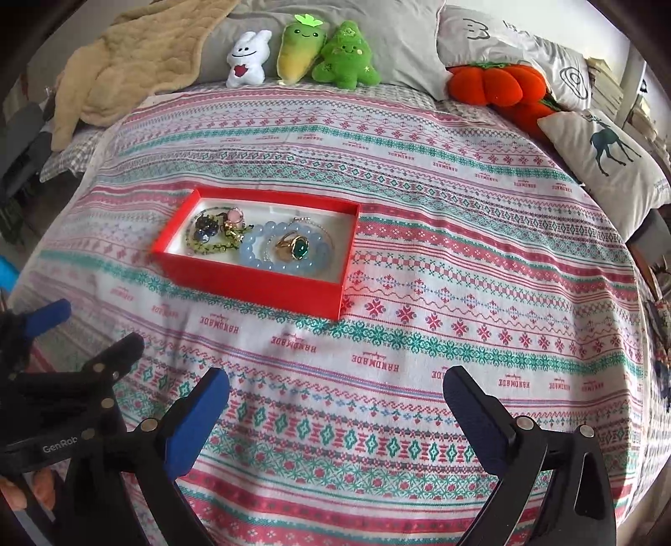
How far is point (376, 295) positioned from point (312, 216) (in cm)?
9.8

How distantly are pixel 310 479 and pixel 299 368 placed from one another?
9.3cm

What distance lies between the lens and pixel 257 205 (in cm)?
24.8

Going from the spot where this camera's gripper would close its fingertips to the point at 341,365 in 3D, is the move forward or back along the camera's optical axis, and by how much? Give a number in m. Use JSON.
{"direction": "forward", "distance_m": 0.085}

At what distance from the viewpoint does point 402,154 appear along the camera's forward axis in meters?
0.359

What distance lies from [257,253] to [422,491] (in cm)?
25.0

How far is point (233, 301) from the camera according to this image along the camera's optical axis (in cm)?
23.7

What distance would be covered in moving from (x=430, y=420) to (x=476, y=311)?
4.77 inches

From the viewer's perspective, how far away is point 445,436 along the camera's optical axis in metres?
0.184

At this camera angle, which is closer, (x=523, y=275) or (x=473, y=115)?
(x=523, y=275)

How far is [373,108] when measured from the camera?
15.30 inches

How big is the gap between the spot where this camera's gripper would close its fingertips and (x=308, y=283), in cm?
8.1

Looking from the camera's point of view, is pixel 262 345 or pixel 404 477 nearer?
pixel 404 477

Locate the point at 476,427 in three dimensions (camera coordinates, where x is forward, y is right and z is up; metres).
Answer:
(0.074, 0.050, -0.047)

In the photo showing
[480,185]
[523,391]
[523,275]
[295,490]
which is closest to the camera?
[295,490]

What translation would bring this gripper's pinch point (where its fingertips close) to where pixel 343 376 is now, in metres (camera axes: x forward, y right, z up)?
(0.081, 0.004, -0.032)

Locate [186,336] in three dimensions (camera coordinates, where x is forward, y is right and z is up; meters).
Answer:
(0.216, -0.144, -0.040)

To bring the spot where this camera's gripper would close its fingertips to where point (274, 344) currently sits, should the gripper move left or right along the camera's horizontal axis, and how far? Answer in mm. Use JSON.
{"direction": "left", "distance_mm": 56}

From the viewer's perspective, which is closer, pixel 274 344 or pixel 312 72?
pixel 274 344

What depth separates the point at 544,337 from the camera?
226 millimetres

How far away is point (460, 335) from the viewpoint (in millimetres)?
230

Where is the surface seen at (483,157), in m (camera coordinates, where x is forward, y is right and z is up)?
(0.353, 0.256, 0.238)

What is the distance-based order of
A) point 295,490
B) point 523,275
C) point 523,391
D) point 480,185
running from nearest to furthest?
point 295,490
point 523,391
point 523,275
point 480,185

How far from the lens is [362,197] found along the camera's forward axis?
0.996ft

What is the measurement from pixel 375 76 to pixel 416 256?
1.888ft

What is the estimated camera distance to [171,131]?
388mm

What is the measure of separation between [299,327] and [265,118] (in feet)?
1.308
